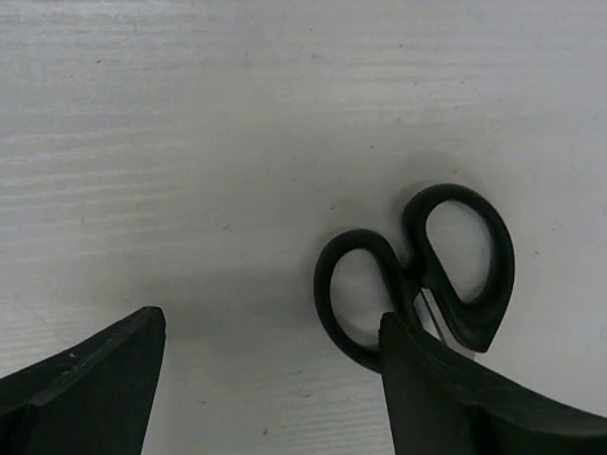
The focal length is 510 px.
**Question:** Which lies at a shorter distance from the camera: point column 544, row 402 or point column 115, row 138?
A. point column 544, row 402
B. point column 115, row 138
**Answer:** A

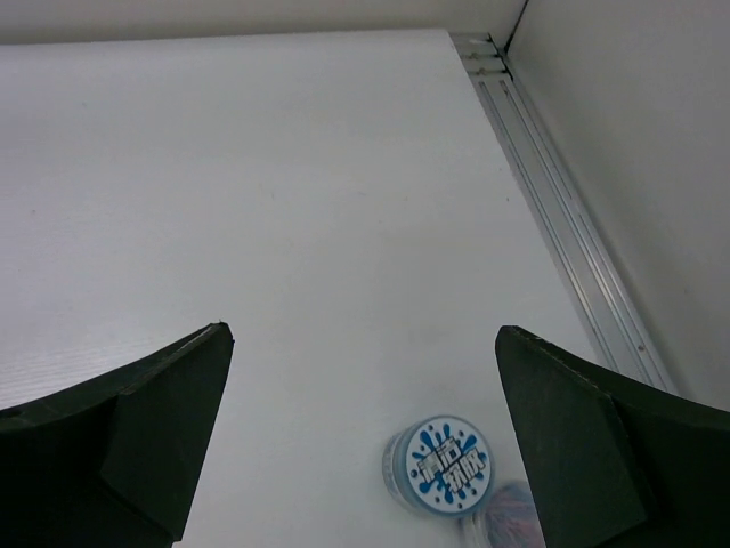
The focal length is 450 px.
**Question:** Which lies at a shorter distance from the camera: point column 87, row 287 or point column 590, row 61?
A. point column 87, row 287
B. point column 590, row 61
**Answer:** A

